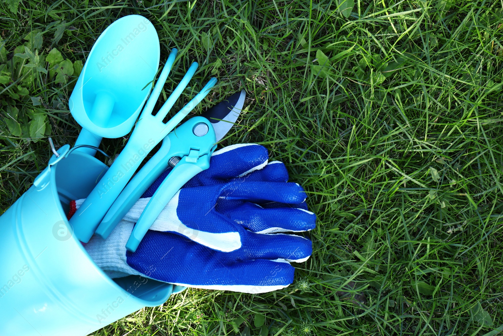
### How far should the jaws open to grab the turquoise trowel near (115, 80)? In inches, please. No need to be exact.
3in

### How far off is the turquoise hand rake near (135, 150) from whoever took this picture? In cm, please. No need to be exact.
45cm

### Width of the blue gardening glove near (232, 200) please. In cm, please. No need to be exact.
10cm

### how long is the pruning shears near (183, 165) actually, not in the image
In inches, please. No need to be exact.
8in

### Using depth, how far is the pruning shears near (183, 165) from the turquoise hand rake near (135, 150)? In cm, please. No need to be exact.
5cm

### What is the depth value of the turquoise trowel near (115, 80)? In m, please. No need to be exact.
0.46m

